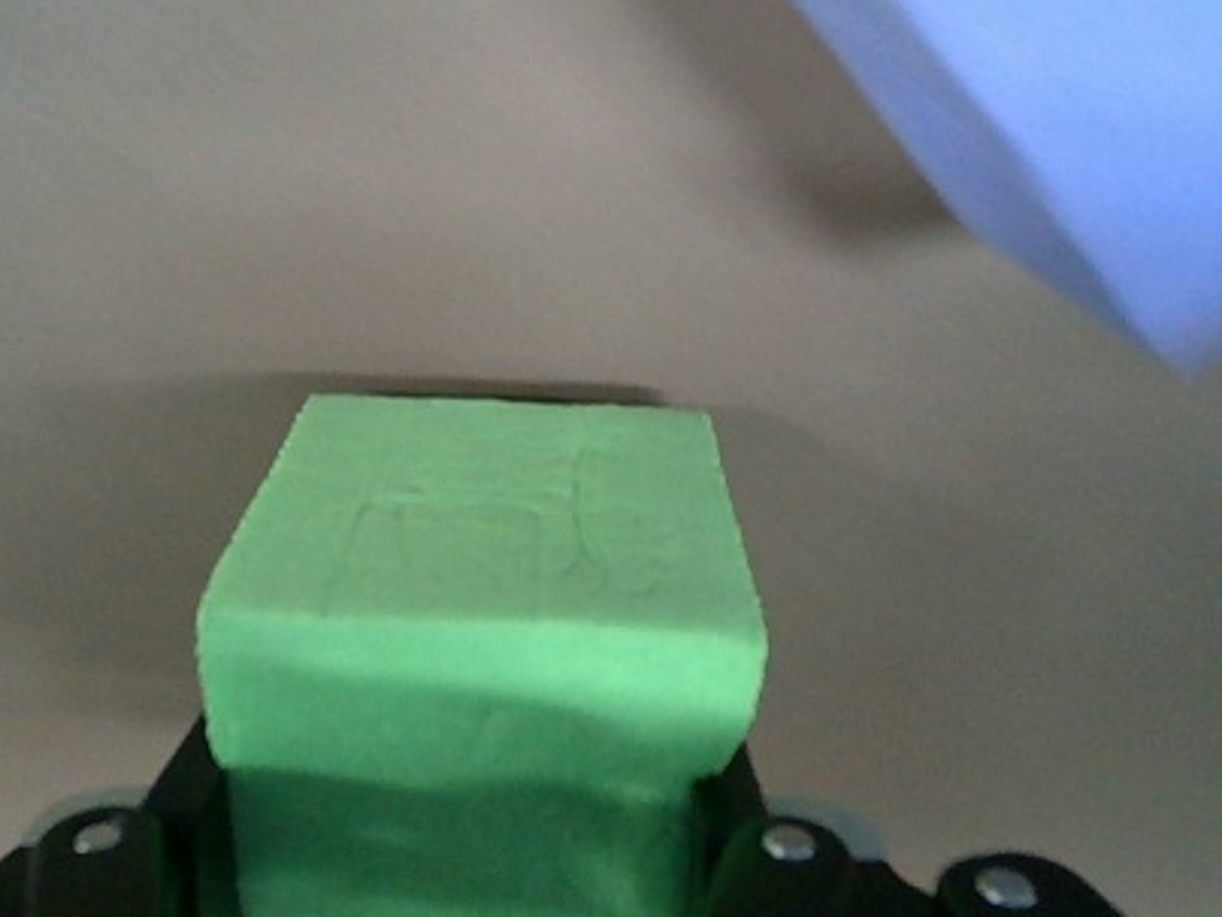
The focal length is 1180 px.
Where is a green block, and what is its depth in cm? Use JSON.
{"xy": [482, 643], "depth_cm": 11.8}
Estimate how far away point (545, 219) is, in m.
0.180
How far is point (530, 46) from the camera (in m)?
0.172
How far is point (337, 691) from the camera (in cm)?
12.0
